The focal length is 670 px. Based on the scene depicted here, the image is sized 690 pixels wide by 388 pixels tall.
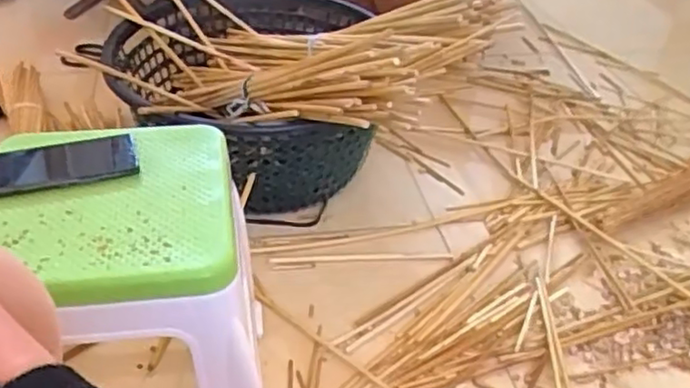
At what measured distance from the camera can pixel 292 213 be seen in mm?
1158

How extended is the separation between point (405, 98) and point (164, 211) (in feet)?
1.19

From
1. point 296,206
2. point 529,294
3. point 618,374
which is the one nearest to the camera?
point 618,374

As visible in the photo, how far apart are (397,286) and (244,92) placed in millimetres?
398

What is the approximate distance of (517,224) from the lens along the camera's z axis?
1161mm

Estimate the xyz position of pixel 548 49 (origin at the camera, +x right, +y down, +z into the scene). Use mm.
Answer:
(522, -373, 1761)

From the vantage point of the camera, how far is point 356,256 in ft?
3.61

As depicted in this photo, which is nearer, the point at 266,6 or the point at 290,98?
the point at 290,98

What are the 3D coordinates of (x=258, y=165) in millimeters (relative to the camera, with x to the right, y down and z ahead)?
(-143, -47, 1100)

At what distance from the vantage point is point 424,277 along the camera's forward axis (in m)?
1.06

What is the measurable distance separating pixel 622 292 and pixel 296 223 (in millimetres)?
517

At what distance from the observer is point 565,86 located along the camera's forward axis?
60.84 inches

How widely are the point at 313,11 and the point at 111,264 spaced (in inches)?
37.35

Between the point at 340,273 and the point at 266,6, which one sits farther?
the point at 266,6

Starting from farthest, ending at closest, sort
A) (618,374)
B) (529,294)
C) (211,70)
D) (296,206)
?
1. (211,70)
2. (296,206)
3. (529,294)
4. (618,374)

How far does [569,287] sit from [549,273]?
3.6 cm

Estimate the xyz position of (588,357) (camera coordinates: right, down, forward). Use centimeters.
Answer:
(32.9, 22.1, 94.9)

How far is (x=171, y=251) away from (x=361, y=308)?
0.47 metres

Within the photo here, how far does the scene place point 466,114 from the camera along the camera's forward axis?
1.50m

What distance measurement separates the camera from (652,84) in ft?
5.39

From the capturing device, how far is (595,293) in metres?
1.05

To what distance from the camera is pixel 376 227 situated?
115.5 cm

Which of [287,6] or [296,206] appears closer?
[296,206]
